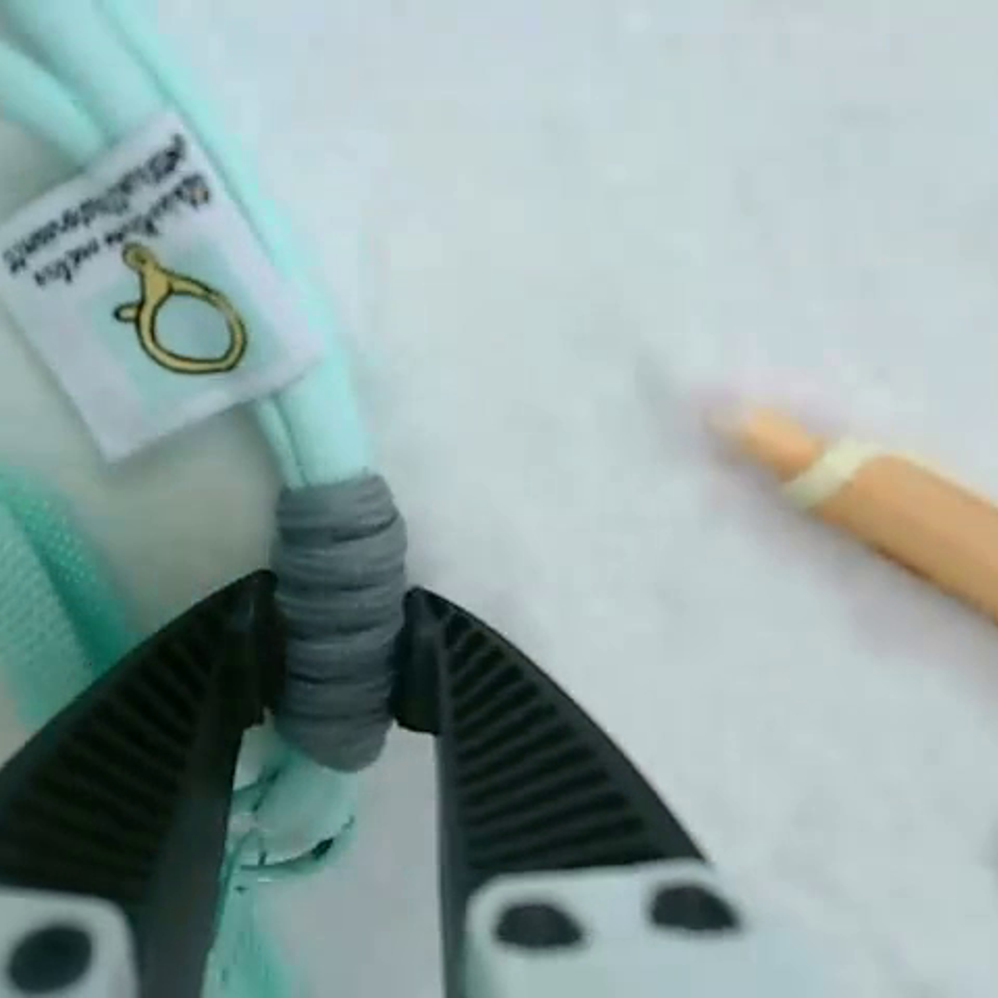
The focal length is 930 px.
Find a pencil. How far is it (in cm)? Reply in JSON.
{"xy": [899, 522], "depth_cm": 13.0}
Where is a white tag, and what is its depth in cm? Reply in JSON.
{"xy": [146, 292], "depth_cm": 12.6}
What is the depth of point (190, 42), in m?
0.121
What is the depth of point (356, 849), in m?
0.156
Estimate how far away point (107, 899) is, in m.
0.082
